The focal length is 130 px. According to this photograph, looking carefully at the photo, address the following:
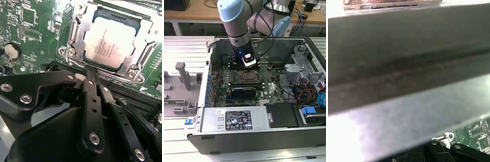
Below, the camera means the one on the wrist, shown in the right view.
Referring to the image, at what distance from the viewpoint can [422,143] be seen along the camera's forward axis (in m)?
0.128

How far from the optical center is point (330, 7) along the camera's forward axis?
7.83 inches

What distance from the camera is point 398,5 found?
0.215 meters

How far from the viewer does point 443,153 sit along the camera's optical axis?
0.363 ft

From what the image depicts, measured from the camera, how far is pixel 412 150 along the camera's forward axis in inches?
4.59

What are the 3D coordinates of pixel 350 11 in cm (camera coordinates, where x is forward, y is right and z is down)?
(20.2, -8.6, -10.3)

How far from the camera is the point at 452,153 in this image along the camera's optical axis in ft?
0.405

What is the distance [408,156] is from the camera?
0.095 m

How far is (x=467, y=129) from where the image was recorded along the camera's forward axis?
178mm

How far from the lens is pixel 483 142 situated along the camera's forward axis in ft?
0.588

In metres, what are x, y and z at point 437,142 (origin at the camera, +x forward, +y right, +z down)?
(0.132, 0.028, 0.062)

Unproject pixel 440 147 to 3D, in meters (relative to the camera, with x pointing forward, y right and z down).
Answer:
(0.123, 0.030, 0.062)
